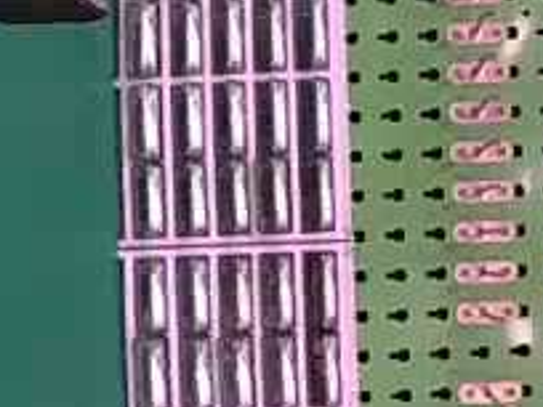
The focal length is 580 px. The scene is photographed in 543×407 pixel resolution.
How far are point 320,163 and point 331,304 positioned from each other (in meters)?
0.14

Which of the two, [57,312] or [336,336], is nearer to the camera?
[57,312]

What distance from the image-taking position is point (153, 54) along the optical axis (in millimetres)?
605

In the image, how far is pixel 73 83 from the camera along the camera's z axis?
544mm

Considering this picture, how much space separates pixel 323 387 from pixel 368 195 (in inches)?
10.07

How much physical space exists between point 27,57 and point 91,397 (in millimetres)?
287

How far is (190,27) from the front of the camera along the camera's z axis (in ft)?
1.98

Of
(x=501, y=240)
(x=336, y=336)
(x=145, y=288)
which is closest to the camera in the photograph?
(x=336, y=336)

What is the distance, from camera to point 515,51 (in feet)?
2.25

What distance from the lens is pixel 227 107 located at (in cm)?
60.1

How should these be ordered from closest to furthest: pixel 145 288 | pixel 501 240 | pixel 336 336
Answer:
pixel 336 336 < pixel 145 288 < pixel 501 240

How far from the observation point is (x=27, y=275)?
0.47 m

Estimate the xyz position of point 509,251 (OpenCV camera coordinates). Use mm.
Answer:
(293, 58, 669)

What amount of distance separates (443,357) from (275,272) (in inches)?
10.71

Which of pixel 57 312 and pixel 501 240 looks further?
pixel 501 240

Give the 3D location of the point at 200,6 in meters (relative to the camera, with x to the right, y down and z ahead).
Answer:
(-0.066, -0.194, 0.604)

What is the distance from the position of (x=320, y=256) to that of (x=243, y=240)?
7.8 centimetres

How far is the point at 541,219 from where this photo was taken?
26.14 inches

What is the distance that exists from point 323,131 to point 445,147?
20.6 centimetres

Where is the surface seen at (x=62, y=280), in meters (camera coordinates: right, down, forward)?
(-0.166, 0.064, 0.506)

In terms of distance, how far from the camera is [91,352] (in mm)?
540

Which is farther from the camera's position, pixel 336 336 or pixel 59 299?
pixel 336 336

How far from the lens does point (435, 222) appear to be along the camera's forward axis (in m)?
0.69
